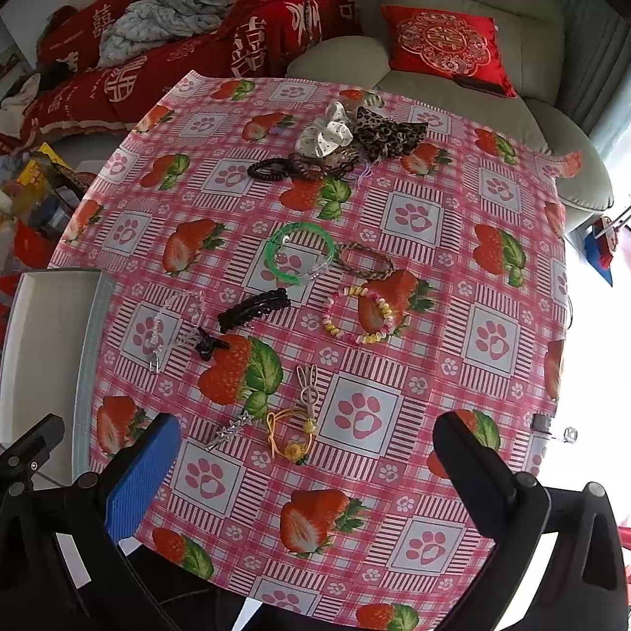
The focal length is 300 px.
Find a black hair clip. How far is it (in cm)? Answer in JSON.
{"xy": [258, 305], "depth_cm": 31.4}
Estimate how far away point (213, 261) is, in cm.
34.2
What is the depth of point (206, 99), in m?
0.446
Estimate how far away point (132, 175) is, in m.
0.404
